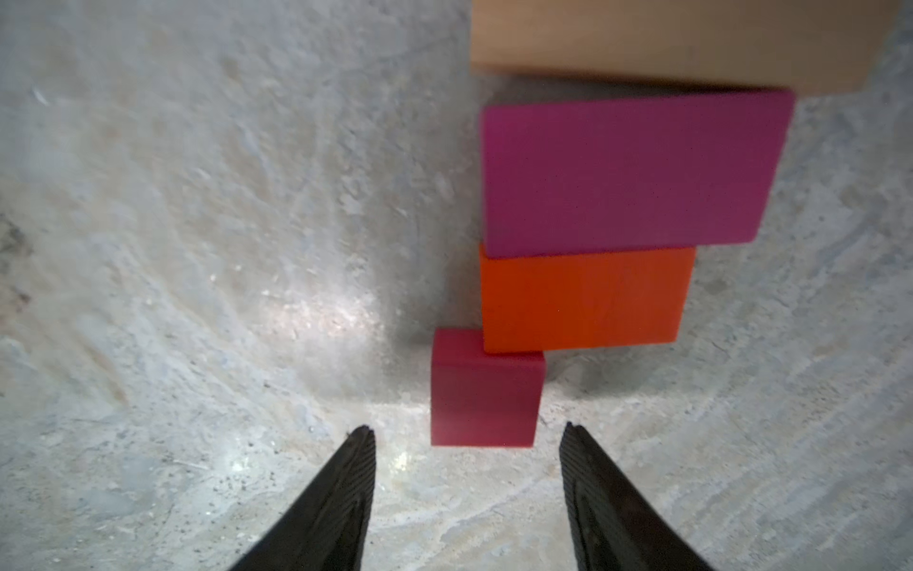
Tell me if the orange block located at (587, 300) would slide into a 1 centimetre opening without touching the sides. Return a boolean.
False

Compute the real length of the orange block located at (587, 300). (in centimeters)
5.1 centimetres

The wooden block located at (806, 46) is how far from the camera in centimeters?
6.3 centimetres

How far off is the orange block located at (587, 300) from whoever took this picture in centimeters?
7.9 centimetres

